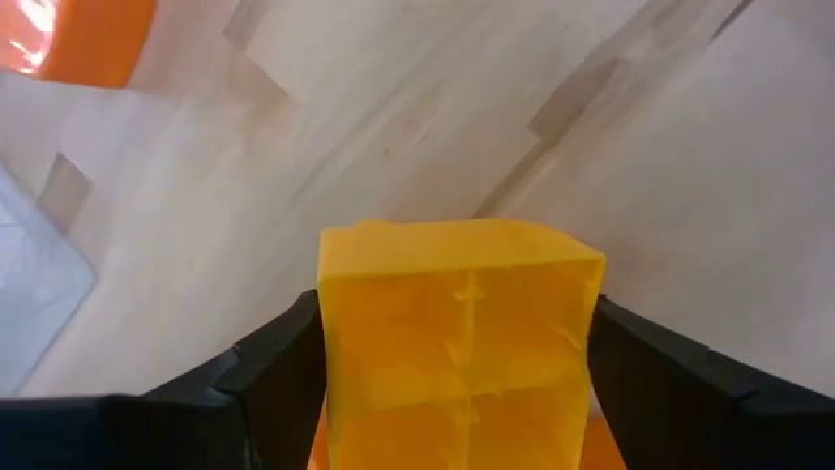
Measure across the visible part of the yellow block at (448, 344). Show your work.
Physical size ~ 6.1 cm
Edge pixels: (325, 344), (587, 344)
Size in pixels = 587 - 325 = 262 px
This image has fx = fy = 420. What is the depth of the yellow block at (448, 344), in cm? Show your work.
Depth = focal length * physical size / size in pixels = 420 * 6.1 / 262 = 9.8 cm
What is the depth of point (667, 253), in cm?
13.3
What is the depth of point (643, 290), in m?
0.137
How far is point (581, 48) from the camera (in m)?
0.127
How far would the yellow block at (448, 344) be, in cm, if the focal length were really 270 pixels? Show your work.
Depth = focal length * physical size / size in pixels = 270 * 6.1 / 262 = 6.3 cm
